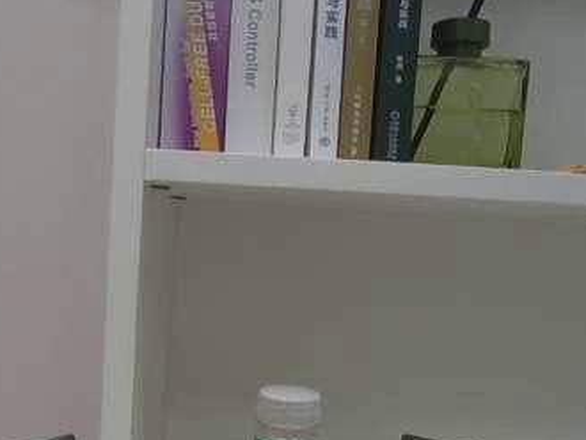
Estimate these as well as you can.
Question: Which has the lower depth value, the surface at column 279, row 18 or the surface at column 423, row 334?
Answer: The surface at column 279, row 18

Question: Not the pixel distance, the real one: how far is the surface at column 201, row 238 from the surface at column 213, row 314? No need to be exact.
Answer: 3 inches

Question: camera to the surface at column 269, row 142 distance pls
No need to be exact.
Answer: 18 inches

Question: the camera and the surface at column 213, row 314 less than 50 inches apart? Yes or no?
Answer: Yes

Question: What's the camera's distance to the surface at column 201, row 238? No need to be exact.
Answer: 25 inches

